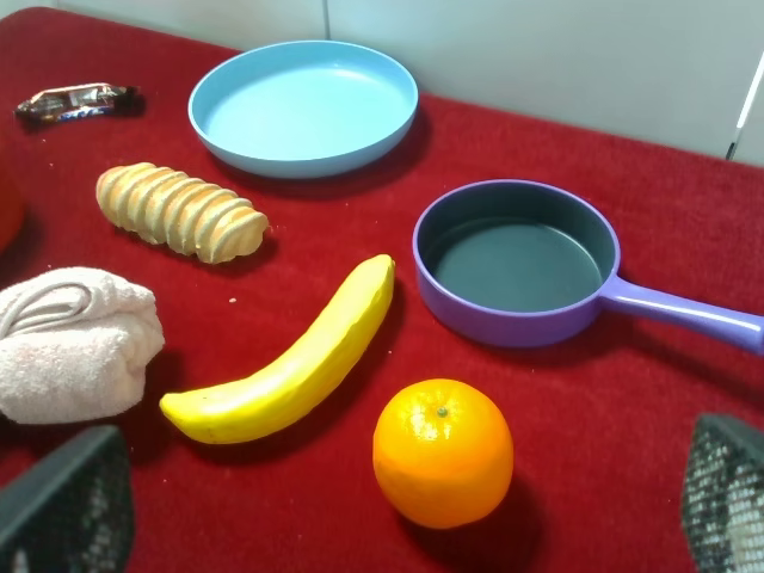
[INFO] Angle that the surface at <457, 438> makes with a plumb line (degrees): 73
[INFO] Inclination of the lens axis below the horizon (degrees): 46
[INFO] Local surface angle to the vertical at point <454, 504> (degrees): 11
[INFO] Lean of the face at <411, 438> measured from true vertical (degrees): 63
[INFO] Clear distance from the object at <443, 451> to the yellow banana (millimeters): 62
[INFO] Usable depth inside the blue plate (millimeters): 30
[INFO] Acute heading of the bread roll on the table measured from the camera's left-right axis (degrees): 28
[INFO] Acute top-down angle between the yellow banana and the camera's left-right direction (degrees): 43
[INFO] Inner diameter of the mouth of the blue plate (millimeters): 202
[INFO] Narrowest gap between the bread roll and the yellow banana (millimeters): 87
